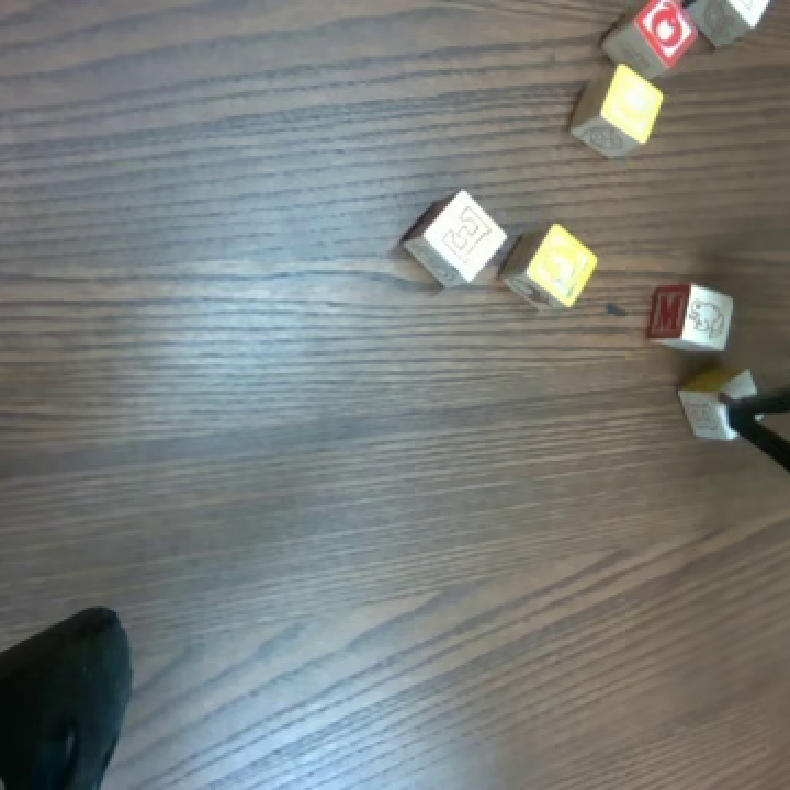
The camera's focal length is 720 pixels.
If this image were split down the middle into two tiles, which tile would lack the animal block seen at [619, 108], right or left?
left
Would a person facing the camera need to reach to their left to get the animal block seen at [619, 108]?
yes
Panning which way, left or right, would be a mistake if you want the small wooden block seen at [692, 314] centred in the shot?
left
